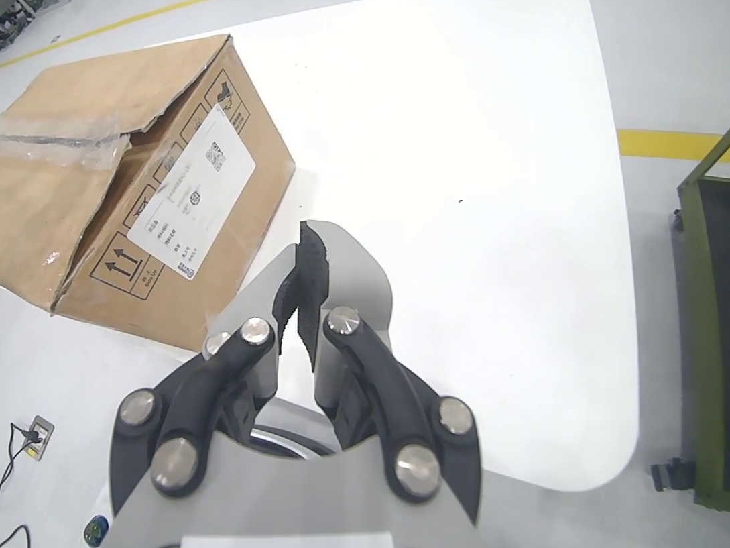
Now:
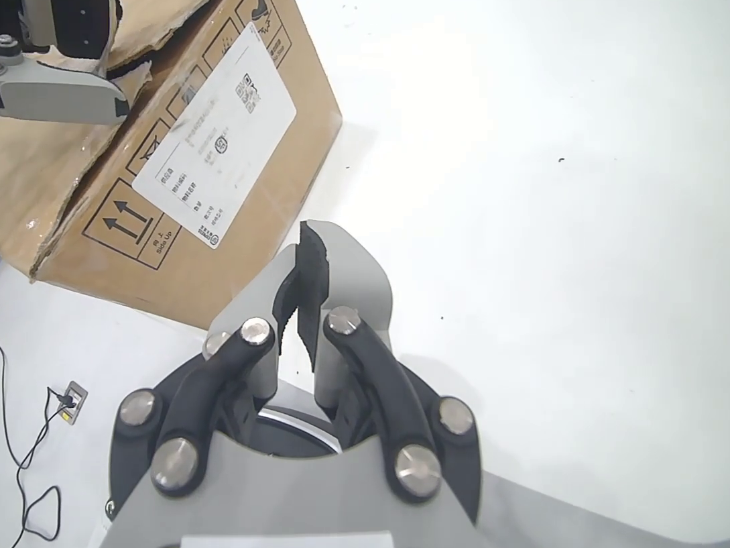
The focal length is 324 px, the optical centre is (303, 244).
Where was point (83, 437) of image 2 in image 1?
[52, 472]
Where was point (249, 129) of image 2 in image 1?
[217, 184]
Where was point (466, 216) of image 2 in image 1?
[392, 246]
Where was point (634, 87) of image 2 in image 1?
[518, 141]
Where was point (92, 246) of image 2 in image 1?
[97, 285]
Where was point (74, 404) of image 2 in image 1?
[40, 439]
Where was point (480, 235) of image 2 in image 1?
[402, 260]
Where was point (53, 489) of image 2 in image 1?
[21, 529]
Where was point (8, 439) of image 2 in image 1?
out of view
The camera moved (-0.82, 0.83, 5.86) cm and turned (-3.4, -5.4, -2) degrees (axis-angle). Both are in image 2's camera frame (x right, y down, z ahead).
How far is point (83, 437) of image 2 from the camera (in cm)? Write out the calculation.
In image 1: (52, 472)
Lens distortion: too large to triangulate
Depth: about 103.6 cm
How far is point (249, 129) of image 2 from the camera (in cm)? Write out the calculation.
In image 1: (217, 184)
Lens distortion: small
With the camera's turn undone = (217, 184) rotated by (3.4, 5.4, 2) degrees = (251, 163)
Parallax in y = 163 - 129 = 34 px
Pixels from centre = 163 - 244 = -81 px
Depth = (focal length * move down - pixels from centre * move ahead) / parallax = (324 * 0.83 - (-81) * 5.86) / 34 = (268.92 - (-474.66)) / 34 = 743.58 / 34 = 21.9 cm
